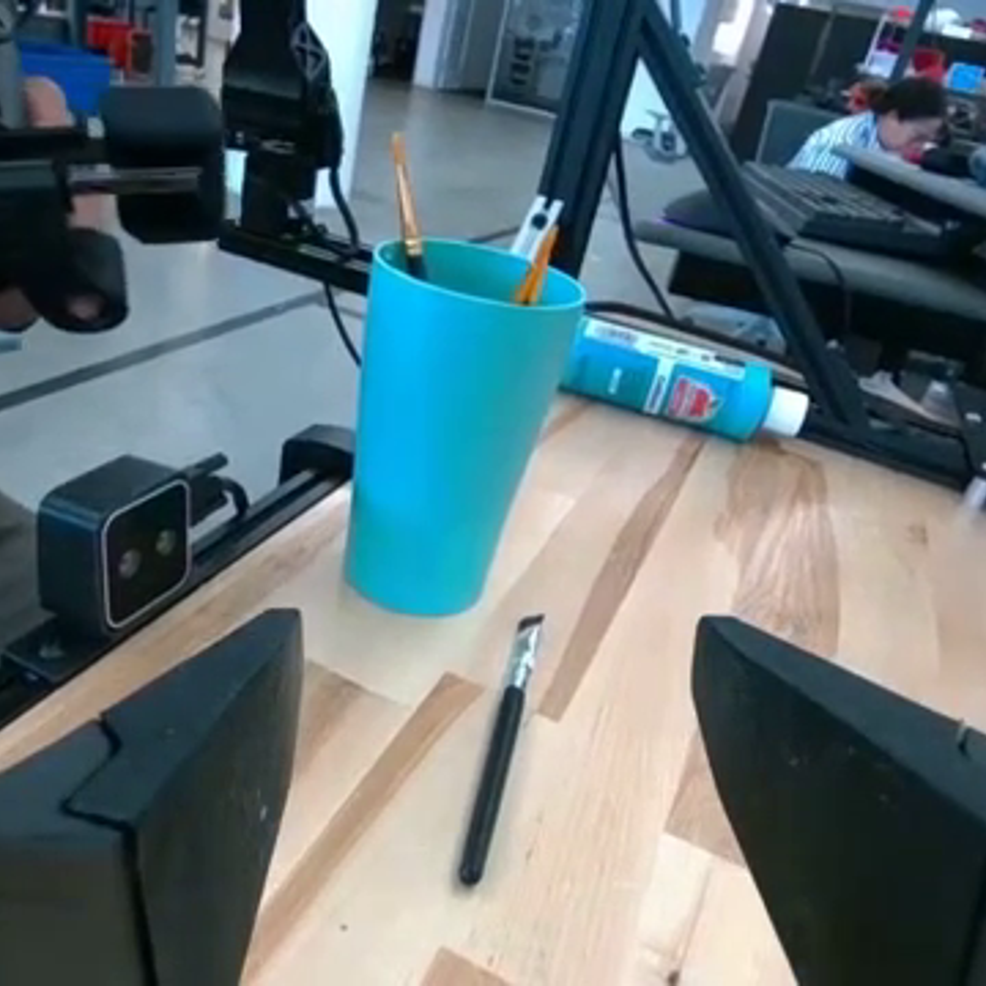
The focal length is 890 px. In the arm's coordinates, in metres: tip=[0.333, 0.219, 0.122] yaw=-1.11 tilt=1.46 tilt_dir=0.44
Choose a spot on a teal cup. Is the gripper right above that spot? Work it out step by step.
Teal cup: at (461, 351)
Going straight down, the gripper lands: below the image
Offset right in the image ≈ 0.008 m
Offset up in the image ≈ 0.190 m
Image right, in the arm's axes = (cos(yaw), sin(yaw)) = (cos(-1.11), sin(-1.11)) = (0.445, -0.896)
Image up, in the arm's axes = (-sin(yaw), cos(yaw)) = (0.896, 0.445)
Move = offset right × image right + offset up × image up = 0.008 × (0.445, -0.896) + 0.190 × (0.896, 0.445) = (0.174, 0.077) m
New position = tip + move = (0.333, 0.219) + (0.174, 0.077) = (0.507, 0.296) m
Length of the move = √(0.174² + 0.077²) = 0.190 m
Lined up (within 0.02 m)? 0.190 ≥ 0.02, so no
